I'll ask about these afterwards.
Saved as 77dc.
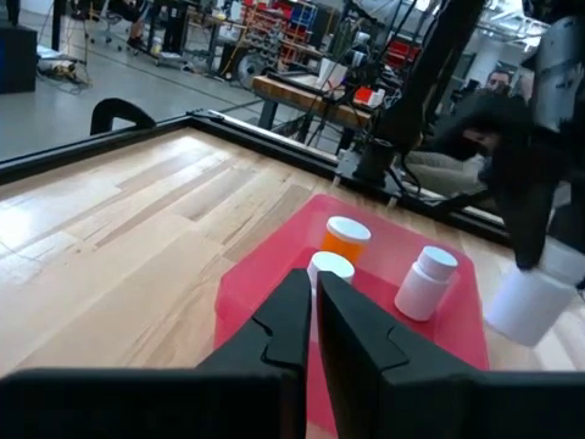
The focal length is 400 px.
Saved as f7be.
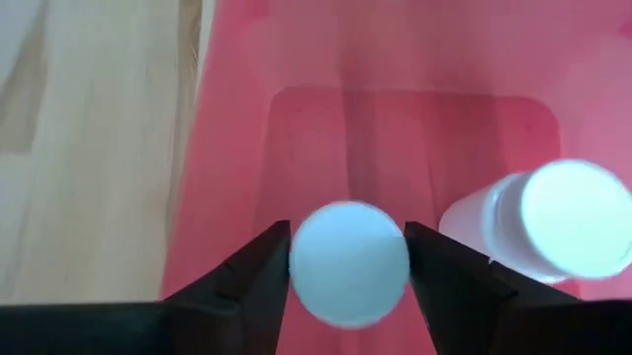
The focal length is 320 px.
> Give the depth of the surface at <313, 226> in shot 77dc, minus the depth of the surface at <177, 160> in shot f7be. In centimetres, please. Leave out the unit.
26.5
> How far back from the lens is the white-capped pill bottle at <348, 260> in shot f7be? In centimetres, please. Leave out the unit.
9.5
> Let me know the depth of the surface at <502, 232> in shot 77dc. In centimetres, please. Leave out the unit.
70.1
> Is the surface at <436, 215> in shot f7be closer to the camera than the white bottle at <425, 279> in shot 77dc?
yes
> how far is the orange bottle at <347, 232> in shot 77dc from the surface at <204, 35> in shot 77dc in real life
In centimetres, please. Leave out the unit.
463.0
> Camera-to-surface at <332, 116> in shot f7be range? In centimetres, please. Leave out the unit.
18.7
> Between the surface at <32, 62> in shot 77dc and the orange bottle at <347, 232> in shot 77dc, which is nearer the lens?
orange bottle at <347, 232> in shot 77dc
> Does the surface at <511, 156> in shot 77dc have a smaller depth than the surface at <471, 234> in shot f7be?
no
